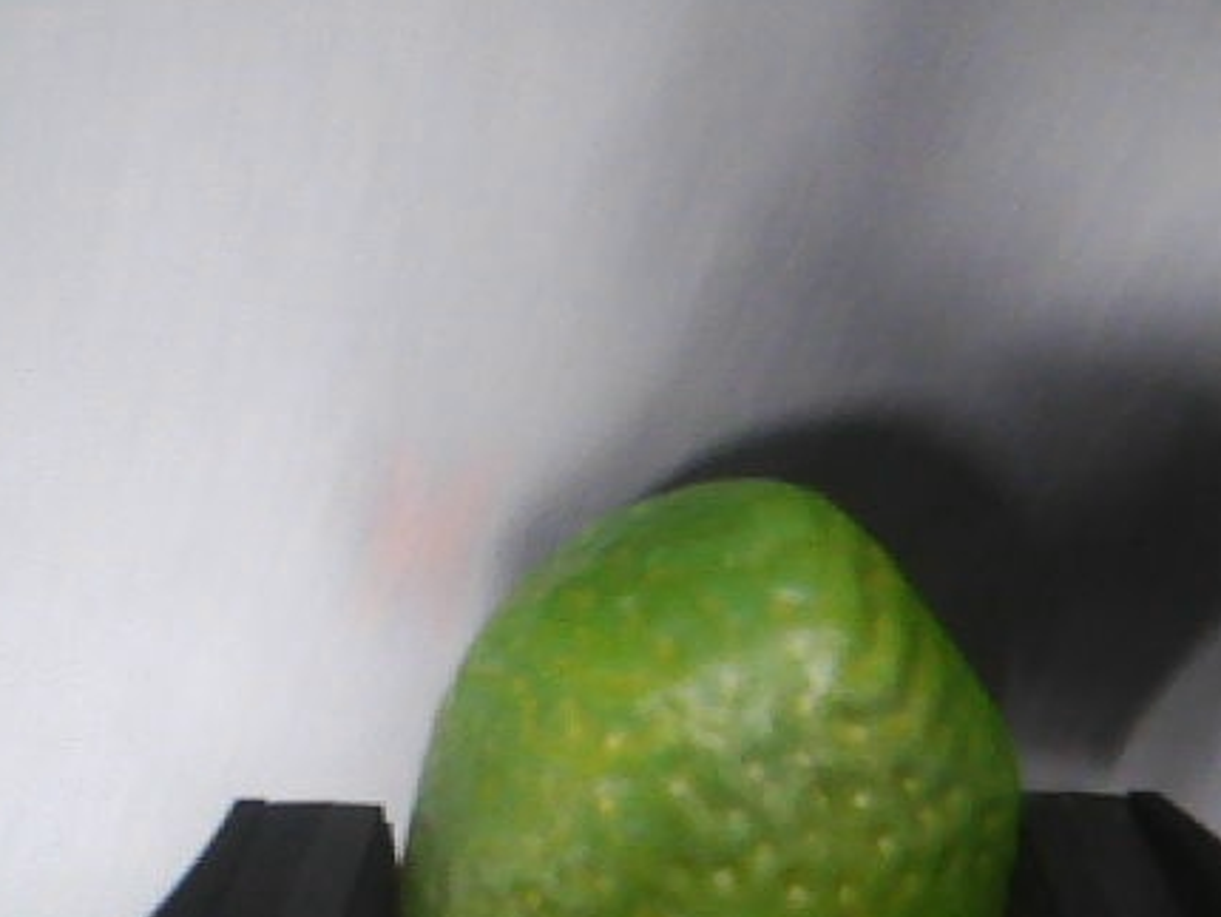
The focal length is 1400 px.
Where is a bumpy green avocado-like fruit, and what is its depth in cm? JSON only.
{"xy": [711, 844], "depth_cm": 9.9}
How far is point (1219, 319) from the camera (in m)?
0.116
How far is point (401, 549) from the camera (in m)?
0.133
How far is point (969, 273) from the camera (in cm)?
11.7
